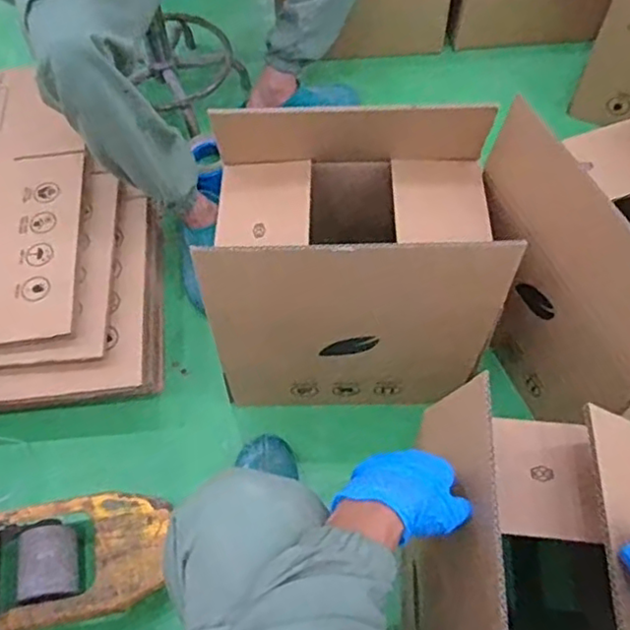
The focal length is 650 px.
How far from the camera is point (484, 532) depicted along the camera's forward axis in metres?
0.57

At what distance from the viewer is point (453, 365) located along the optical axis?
0.94 metres

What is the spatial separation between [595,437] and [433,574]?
205mm

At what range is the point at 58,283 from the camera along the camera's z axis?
98.4cm

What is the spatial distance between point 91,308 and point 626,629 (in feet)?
2.62

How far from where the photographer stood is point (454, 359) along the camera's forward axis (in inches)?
36.54

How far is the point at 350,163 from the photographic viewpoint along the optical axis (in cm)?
92.3

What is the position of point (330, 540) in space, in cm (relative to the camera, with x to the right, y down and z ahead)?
(1.0, 15.5, 44.1)

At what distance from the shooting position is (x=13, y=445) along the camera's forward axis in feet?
3.38

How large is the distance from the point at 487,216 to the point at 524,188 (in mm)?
56

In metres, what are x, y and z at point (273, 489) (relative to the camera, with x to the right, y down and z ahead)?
(-0.033, 0.134, 0.492)

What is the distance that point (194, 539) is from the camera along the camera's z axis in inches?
18.76

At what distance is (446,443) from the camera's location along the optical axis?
2.163 ft

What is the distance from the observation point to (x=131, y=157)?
94.4cm

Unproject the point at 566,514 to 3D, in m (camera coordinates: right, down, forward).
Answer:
(0.255, 0.204, 0.662)
